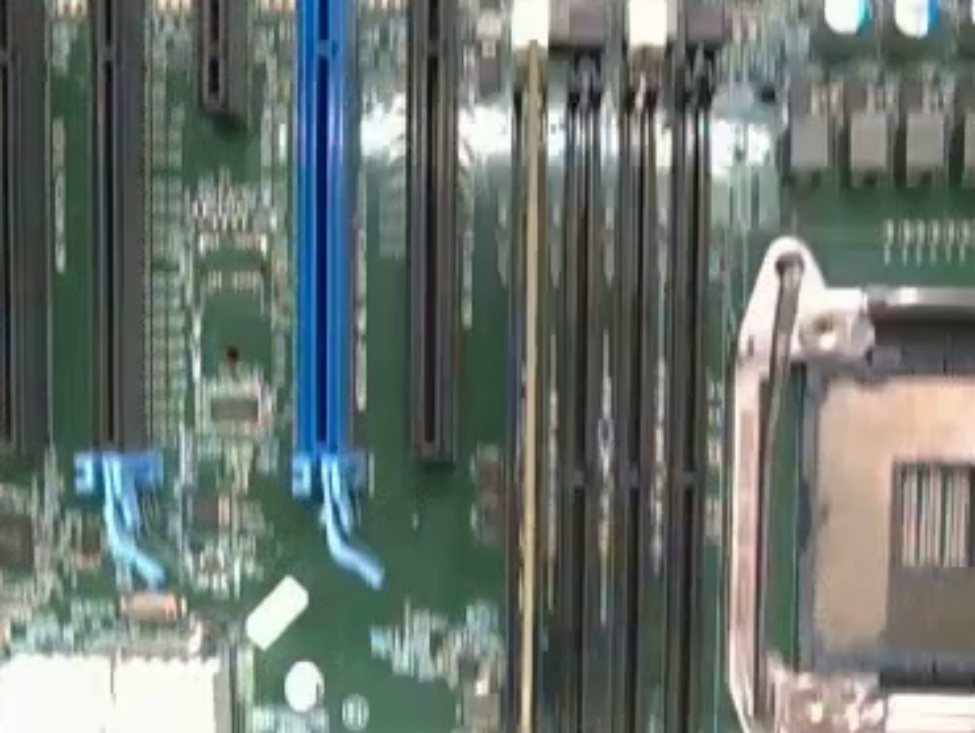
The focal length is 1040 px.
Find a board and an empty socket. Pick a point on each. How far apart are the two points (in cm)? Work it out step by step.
Board: at (238, 357), depth ≈ 20.4 cm
Empty socket: at (939, 515), depth ≈ 19.6 cm
Offset in the image plane ≈ 13.8 cm
Depth offset = 20.4 - 19.6 = 0.8 cm
Distance = √(offset in the image plane² + depth offset²) = √(13.8² + 0.8²) = 13.8 cm
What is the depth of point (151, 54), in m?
0.202
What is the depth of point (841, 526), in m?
0.197
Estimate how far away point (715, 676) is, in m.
0.200
